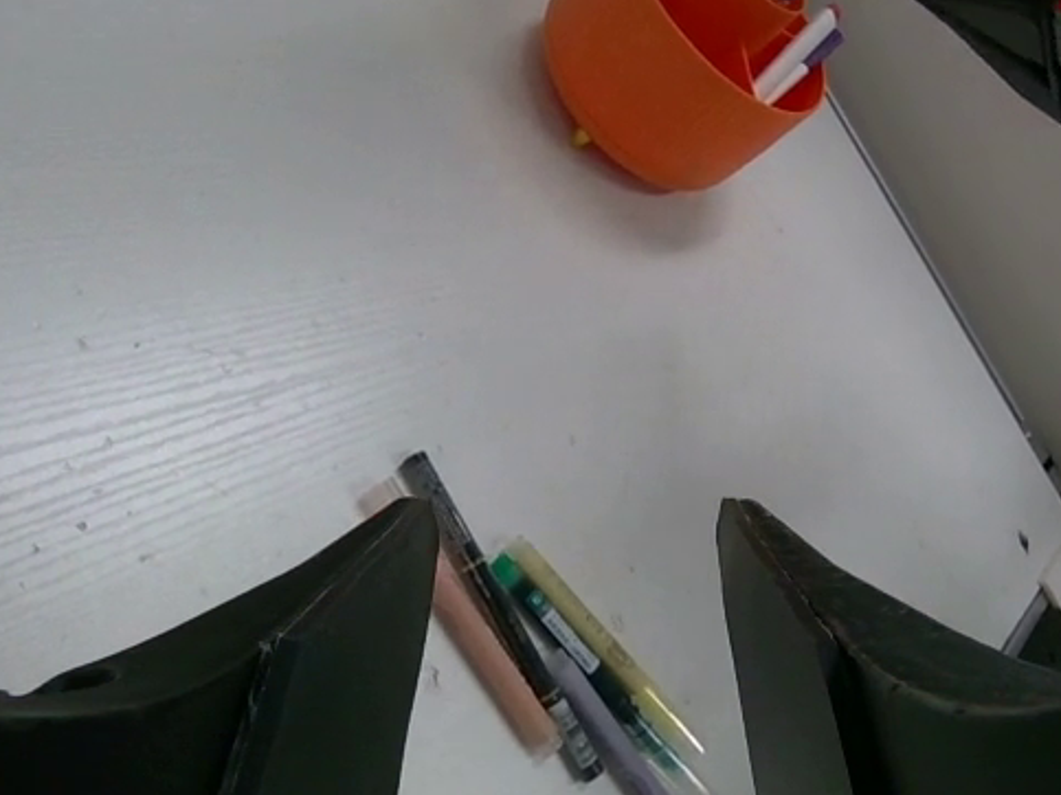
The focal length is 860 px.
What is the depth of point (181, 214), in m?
0.318
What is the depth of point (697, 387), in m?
0.463
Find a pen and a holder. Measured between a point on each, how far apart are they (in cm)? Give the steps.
Pen: at (418, 473), depth ≈ 33.0 cm
Holder: at (657, 34), depth ≈ 41.0 cm
Difference in the image plane ≈ 22.7 cm
Depth difference = 41.0 − 33.0 = 8.0 cm
Straight-line distance = √(difference in the image plane² + depth difference²) = √(22.7² + 8.0²) = 24.1 cm
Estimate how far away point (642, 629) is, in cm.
37.5
